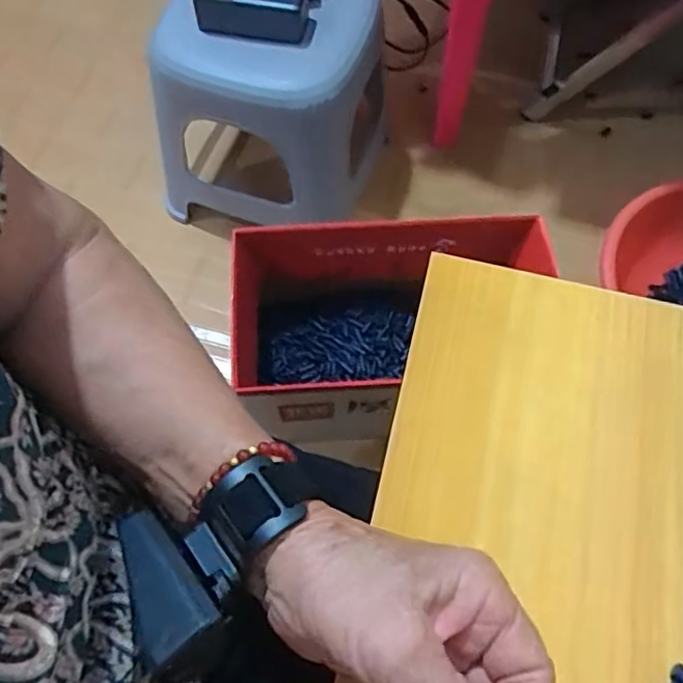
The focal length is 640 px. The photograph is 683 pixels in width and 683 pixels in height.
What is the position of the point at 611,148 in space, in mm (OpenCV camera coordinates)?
(475, -339, 1119)

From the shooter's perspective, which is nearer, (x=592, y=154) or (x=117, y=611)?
(x=117, y=611)

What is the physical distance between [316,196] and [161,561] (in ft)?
2.268

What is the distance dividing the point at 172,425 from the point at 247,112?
57.2cm

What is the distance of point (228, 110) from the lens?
0.778 m

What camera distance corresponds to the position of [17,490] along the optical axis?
0.843 ft

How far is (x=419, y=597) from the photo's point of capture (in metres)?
0.252

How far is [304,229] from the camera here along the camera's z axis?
30.53 inches

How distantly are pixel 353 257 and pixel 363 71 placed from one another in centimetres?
24.9

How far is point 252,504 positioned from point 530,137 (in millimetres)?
1033

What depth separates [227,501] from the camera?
10.93 inches

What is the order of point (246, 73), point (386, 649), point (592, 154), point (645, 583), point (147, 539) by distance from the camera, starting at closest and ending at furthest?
point (386, 649) < point (147, 539) < point (645, 583) < point (246, 73) < point (592, 154)

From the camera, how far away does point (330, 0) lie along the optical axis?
811 millimetres

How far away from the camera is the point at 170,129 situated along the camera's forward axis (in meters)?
0.851

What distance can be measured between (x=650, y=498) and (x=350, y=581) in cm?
19.4

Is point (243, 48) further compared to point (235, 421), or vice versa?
point (243, 48)

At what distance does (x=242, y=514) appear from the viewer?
27.3 cm

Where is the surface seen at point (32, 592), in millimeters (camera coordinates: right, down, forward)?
(-127, 103, 268)

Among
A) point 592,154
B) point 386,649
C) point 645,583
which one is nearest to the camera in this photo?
point 386,649

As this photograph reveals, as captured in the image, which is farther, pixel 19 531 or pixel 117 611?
pixel 117 611

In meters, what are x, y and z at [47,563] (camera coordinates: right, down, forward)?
(-0.125, 0.094, 0.277)

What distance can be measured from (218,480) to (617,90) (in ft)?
3.693

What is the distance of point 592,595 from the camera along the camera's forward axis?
0.333m
